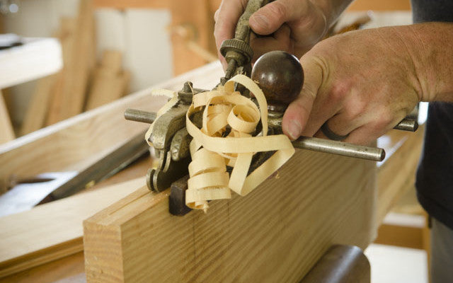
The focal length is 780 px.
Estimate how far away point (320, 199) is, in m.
0.778
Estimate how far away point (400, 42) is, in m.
0.699
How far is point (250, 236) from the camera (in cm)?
65.8
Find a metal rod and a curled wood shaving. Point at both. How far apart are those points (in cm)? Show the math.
Metal rod: pixel (340, 148), depth ≈ 57.9 cm
Curled wood shaving: pixel (228, 145), depth ≈ 56.5 cm
Difference in the image plane ≈ 8.3 cm
Depth difference = 57.9 - 56.5 = 1.4 cm
Distance = √(difference in the image plane² + depth difference²) = √(8.3² + 1.4²) = 8.4 cm
